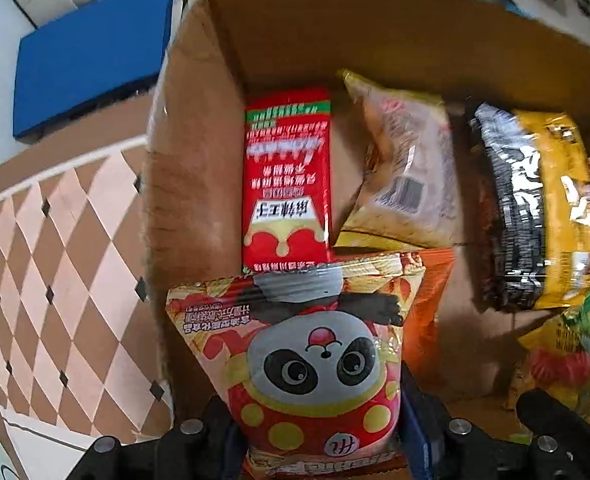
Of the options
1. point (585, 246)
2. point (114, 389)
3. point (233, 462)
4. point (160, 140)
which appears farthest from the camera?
point (114, 389)

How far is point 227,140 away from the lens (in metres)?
0.160

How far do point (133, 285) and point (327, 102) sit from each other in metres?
0.179

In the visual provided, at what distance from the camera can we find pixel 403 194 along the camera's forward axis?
0.483ft

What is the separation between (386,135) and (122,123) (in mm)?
199

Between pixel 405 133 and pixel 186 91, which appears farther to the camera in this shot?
pixel 405 133

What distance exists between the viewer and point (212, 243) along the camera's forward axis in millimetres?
142

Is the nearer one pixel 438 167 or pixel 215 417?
pixel 215 417

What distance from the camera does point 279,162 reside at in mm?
179

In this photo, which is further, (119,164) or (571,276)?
(119,164)

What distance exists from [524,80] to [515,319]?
16.9 cm

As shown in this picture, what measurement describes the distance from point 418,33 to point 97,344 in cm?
29.8

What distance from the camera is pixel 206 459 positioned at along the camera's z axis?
0.064m

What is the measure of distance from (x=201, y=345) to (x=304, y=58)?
6.26 inches

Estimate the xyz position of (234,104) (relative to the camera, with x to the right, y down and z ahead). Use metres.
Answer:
(-0.036, -0.079, 0.166)

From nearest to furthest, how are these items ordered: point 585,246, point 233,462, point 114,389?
point 233,462, point 585,246, point 114,389

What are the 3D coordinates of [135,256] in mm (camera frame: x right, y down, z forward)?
(-114, 9, 203)

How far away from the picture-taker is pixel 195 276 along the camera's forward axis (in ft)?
0.408

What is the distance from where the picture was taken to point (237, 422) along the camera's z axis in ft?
0.256

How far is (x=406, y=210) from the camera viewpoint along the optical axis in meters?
0.151

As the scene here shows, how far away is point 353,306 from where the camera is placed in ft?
0.267

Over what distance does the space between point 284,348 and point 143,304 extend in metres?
0.162

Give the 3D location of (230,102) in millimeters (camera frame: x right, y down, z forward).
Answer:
(-37, -77, 160)
